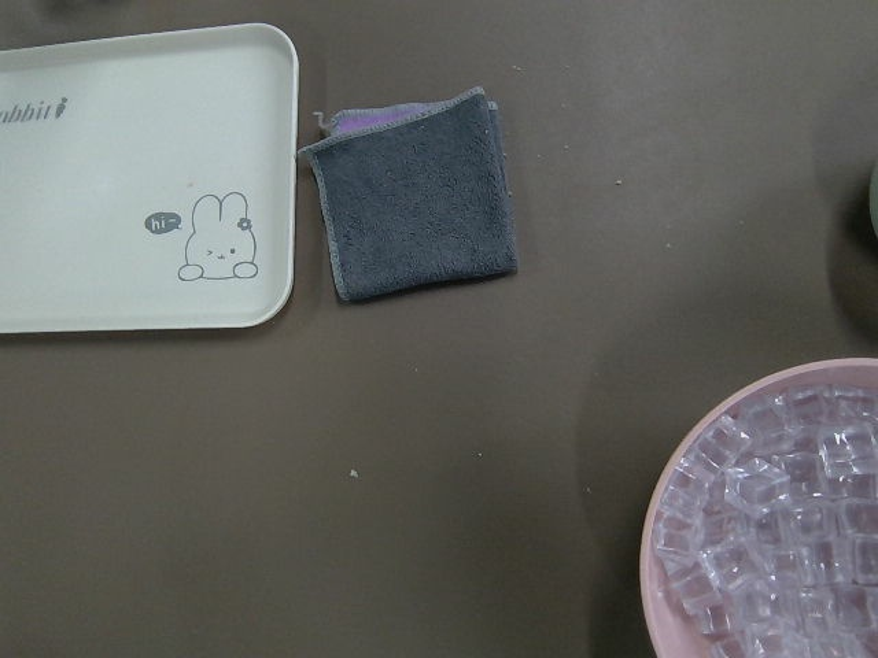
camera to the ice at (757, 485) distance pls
The ice at (757, 485) sits about 329 millimetres away.
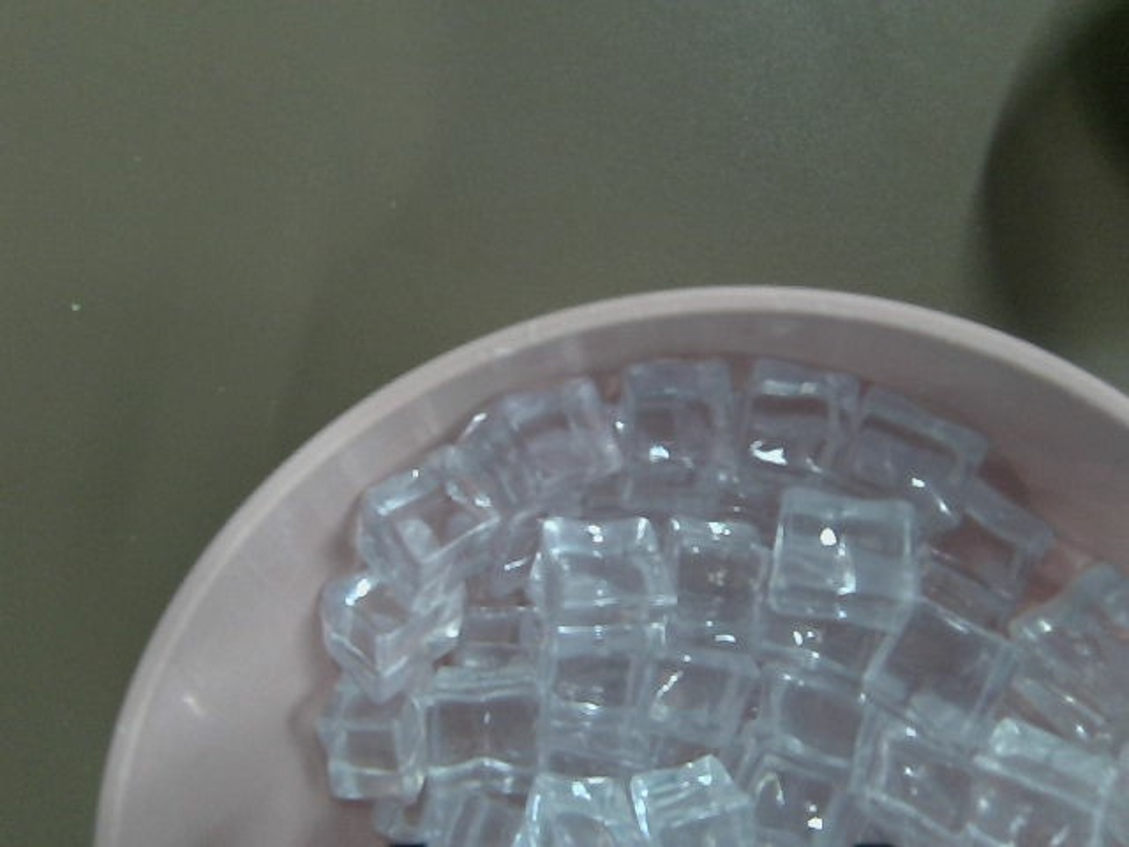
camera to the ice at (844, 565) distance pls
The ice at (844, 565) sits about 156 millimetres away.
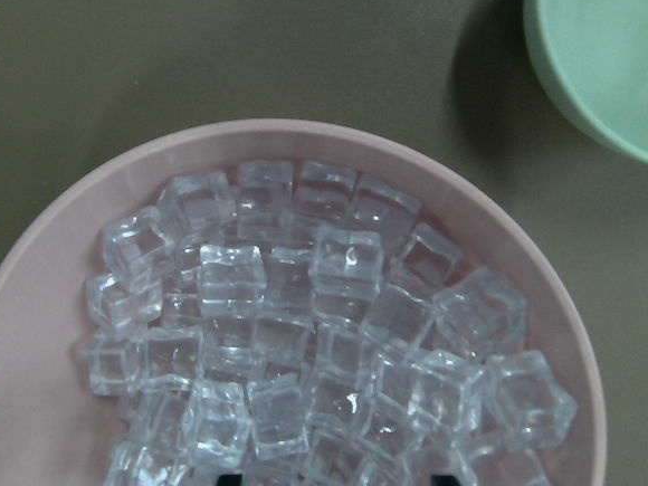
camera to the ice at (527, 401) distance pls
The ice at (527, 401) sits about 170 millimetres away.
